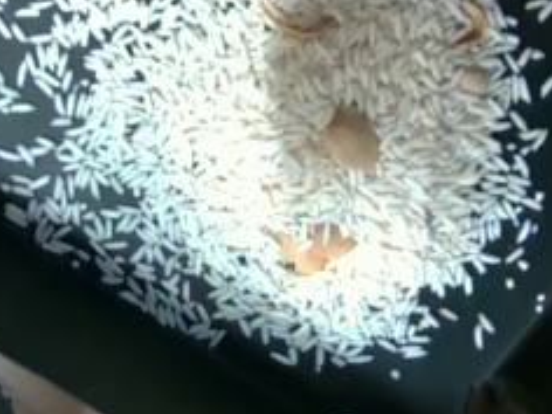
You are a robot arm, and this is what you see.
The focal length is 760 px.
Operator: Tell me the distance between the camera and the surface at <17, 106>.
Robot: 198 mm
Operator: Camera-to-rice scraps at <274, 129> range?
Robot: 197 mm
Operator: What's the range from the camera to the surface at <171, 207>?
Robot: 207 mm
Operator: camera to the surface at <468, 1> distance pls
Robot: 194 mm
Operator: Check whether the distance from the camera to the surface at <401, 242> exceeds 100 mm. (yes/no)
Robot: yes
